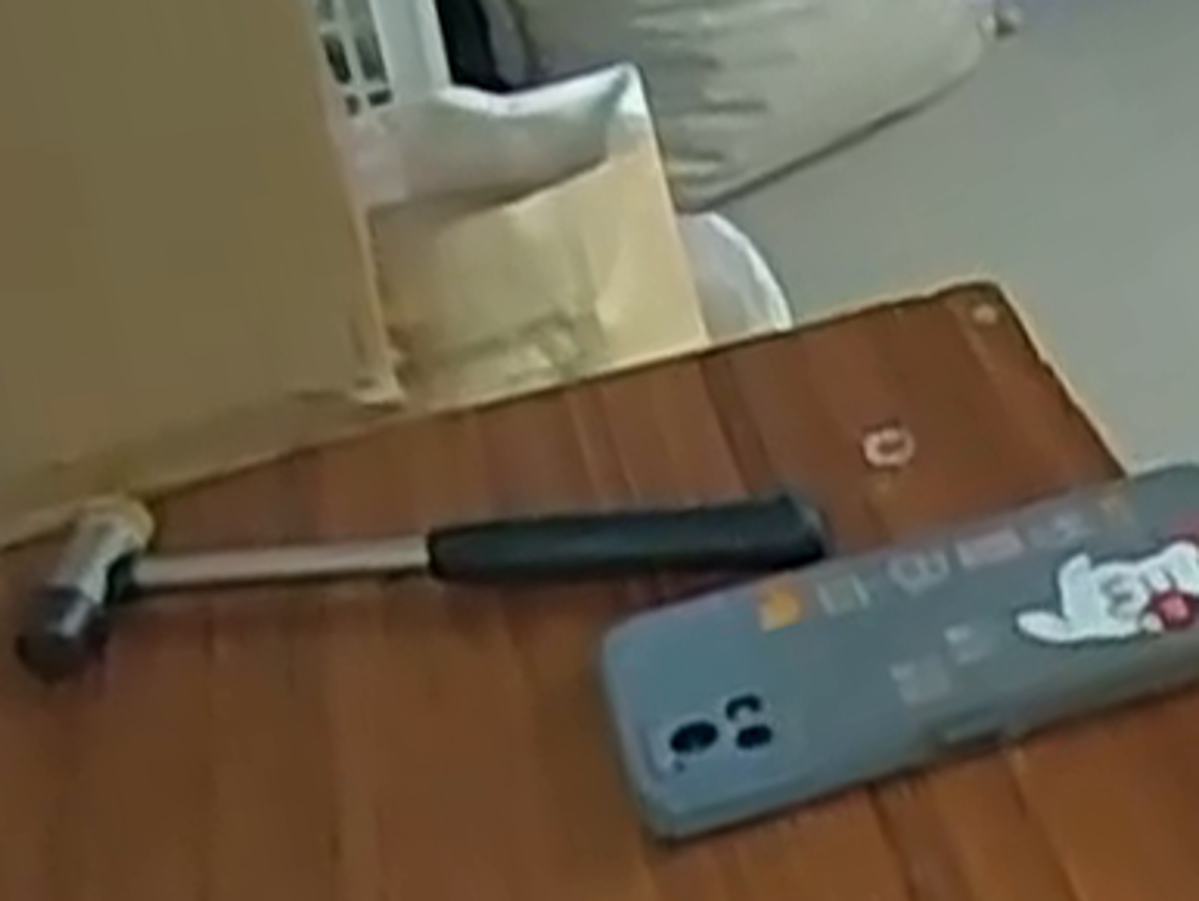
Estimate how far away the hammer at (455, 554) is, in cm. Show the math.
Opposite edges: (19, 616), (805, 498)
Physical size across the line of sight ≈ 21.2 cm
Apparent size = √((805 − 19)² + (616 − 498)²) = 795 px
Focal length ≈ 2460 px
Distance from the camera = focal length × physical size / apparent size = 2460 × 21.2 / 795 = 65.6 cm
